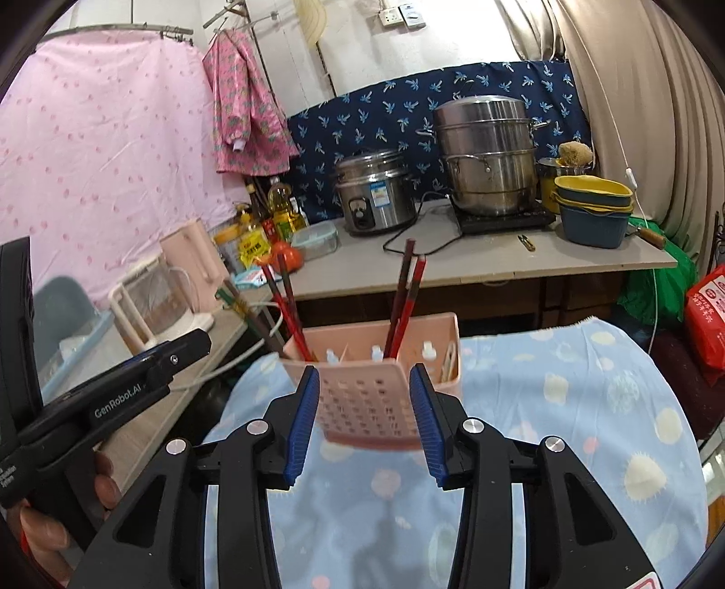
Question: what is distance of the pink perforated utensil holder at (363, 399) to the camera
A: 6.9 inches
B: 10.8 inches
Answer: B

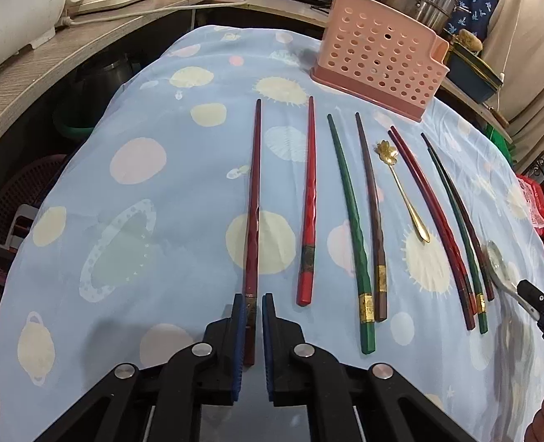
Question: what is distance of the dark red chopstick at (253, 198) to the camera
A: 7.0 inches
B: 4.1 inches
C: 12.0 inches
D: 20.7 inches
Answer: A

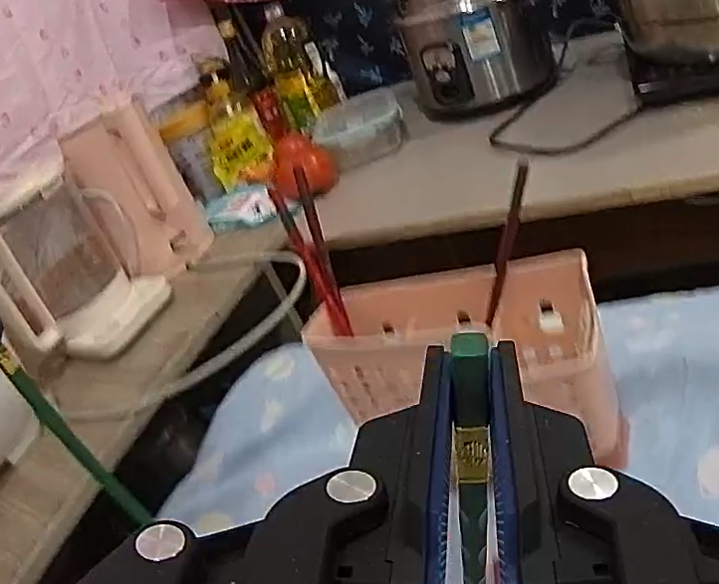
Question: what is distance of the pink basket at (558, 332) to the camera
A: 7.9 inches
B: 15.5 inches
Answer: B

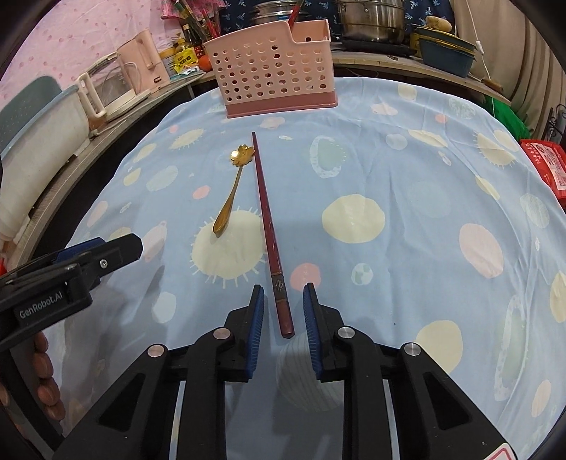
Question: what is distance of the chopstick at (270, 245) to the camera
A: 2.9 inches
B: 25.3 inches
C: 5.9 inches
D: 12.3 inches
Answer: C

